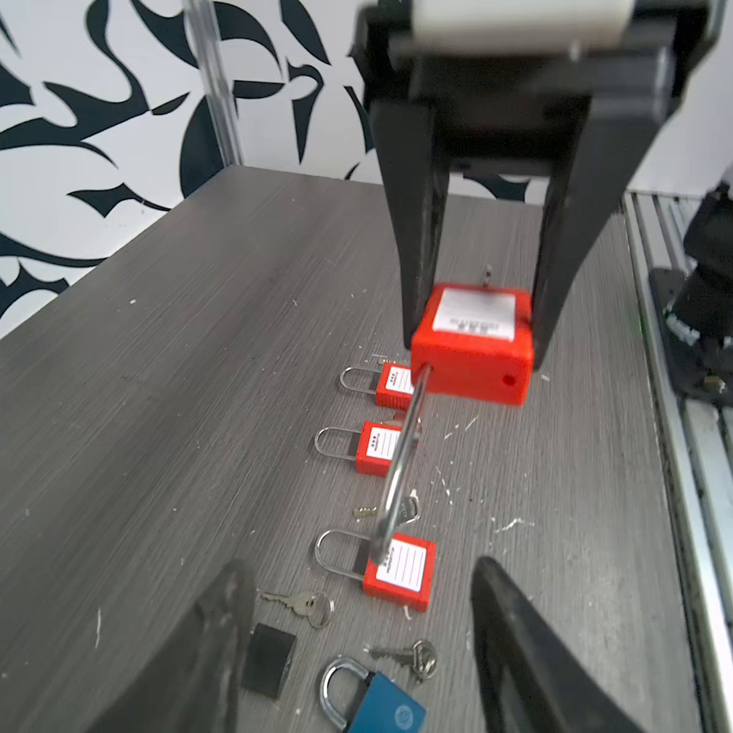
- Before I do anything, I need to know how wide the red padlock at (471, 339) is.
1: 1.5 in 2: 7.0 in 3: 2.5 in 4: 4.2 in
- 1
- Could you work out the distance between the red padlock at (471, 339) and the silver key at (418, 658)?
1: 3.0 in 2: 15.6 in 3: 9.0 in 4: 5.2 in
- 3
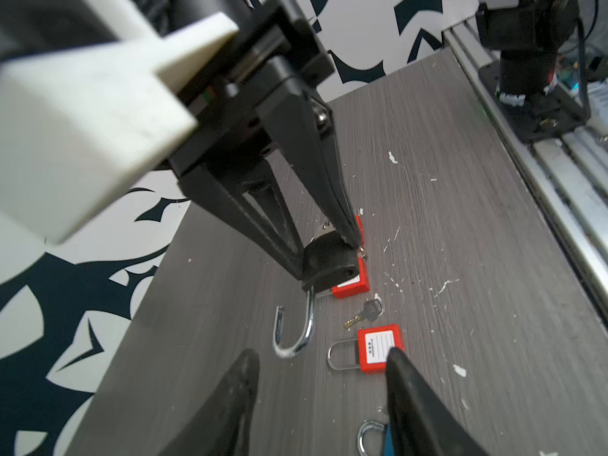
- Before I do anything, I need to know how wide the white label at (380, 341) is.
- 1.2 in
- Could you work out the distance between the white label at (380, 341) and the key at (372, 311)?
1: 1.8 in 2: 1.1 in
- 1
